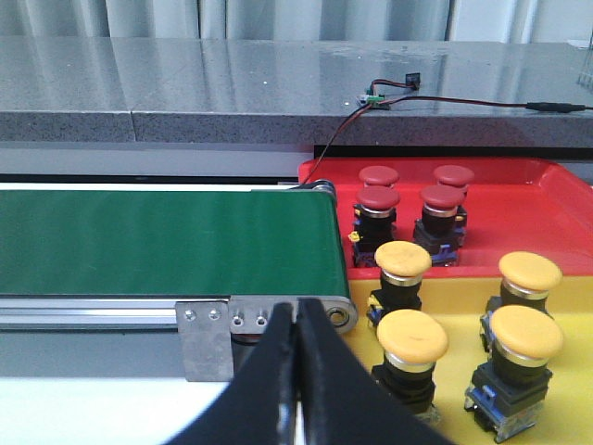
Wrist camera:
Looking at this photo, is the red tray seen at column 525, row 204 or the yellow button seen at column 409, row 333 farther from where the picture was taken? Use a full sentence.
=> Given the red tray seen at column 525, row 204 and the yellow button seen at column 409, row 333, the farther one from the lens is the red tray.
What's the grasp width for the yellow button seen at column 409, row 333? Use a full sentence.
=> To grasp the yellow button seen at column 409, row 333, the gripper must open about 3.7 centimetres.
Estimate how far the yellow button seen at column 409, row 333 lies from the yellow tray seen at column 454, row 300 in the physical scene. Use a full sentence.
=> The yellow button seen at column 409, row 333 lies at a distance from the yellow tray seen at column 454, row 300 of about 13.7 centimetres.
